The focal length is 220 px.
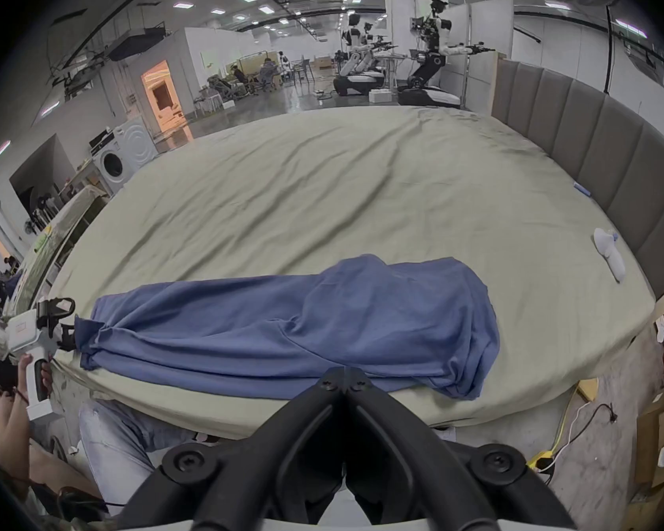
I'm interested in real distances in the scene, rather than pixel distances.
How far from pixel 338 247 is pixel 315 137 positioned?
474 millimetres

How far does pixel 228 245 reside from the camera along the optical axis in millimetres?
340

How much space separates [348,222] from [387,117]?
0.650 meters

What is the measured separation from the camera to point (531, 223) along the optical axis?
30.5 cm

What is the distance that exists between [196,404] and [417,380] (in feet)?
0.767

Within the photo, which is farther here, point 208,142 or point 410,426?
point 208,142

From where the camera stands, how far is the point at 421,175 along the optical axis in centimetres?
41.6

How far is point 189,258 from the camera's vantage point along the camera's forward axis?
33.4 cm

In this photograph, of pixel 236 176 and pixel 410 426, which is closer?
pixel 410 426

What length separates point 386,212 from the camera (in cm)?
34.8

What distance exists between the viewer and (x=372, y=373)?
0.569 feet

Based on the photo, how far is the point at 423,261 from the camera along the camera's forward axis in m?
0.280

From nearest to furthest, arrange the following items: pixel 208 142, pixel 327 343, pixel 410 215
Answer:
1. pixel 327 343
2. pixel 410 215
3. pixel 208 142

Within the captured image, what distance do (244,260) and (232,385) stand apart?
0.178m

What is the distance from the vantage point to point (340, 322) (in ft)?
0.642

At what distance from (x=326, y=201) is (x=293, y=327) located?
0.244m

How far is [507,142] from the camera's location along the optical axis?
0.555 metres

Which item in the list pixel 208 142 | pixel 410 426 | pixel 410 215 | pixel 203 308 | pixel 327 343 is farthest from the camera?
pixel 208 142

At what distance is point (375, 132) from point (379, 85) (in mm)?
3615

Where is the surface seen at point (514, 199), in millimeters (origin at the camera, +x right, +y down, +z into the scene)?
(372, -143, 350)

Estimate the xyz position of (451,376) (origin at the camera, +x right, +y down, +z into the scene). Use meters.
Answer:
(0.104, 0.097, 0.163)

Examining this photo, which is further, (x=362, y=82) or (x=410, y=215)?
(x=362, y=82)

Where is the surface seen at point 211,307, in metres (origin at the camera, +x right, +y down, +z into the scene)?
(-0.148, 0.049, 0.249)
